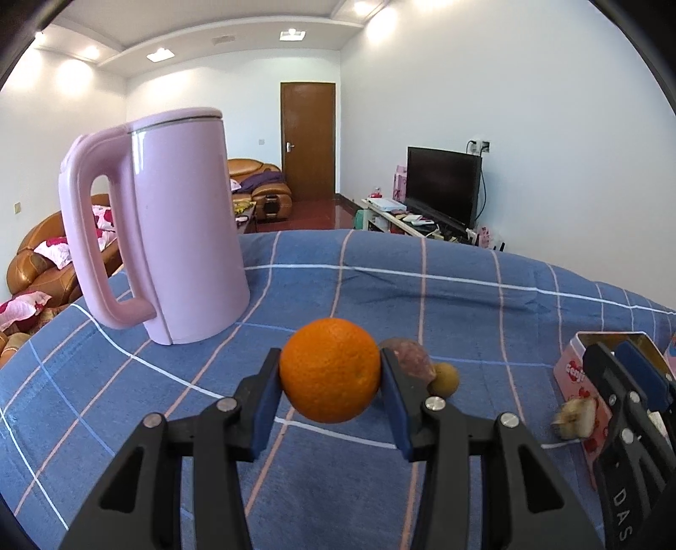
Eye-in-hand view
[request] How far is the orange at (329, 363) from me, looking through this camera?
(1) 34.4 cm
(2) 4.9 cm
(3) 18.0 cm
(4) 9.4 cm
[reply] 4
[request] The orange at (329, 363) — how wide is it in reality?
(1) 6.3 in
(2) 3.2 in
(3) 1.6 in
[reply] 3
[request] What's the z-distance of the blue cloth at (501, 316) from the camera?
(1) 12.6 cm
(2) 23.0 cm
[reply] 2
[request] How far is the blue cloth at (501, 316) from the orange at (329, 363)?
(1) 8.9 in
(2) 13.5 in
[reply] 1
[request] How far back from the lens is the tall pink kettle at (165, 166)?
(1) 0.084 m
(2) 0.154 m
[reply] 2
